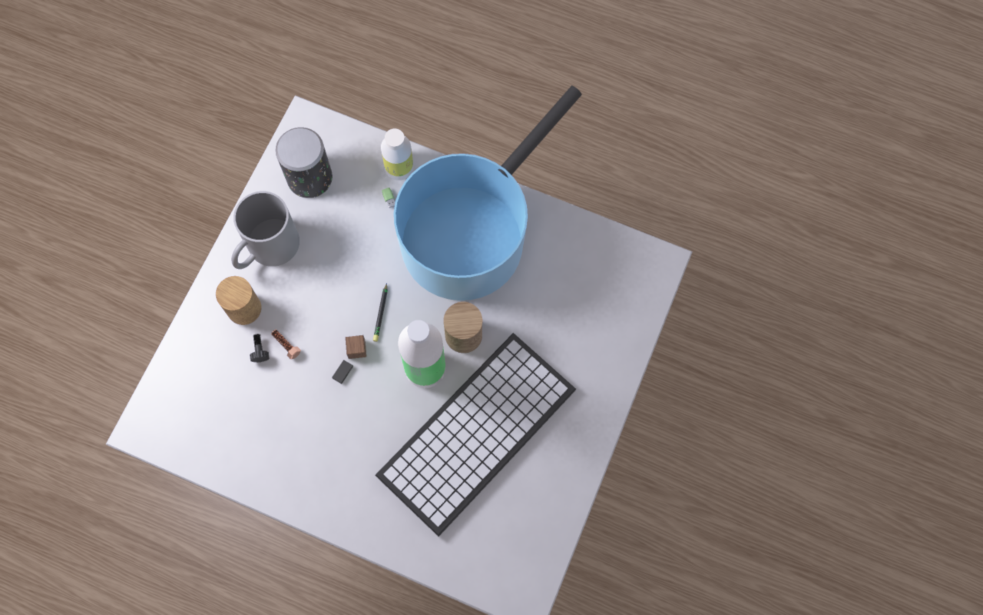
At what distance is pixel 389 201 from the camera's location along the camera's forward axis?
1748 mm

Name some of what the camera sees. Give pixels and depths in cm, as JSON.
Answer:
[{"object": "cylinder", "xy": [463, 327], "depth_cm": 161.0}, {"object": "can", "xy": [304, 162], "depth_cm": 165.5}]

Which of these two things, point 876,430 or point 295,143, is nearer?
point 295,143

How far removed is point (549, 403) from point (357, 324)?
0.322 metres

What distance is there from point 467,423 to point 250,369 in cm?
34.3

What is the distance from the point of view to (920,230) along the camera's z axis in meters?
2.616

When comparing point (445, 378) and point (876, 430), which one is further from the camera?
point (876, 430)

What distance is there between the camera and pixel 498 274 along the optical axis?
5.374 feet

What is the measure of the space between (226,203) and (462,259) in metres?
1.090

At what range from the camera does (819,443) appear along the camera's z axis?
2454 millimetres

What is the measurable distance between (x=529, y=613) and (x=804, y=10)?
6.185ft

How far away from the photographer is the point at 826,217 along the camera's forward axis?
262.4 centimetres

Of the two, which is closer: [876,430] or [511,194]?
[511,194]

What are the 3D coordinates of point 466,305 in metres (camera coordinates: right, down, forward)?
(-0.037, -0.003, 1.620)

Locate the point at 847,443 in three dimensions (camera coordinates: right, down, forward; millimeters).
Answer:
(802, 307, 2454)

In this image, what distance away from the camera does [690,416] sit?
8.103ft

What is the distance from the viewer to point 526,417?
1.630 meters

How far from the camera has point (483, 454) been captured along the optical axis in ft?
5.290
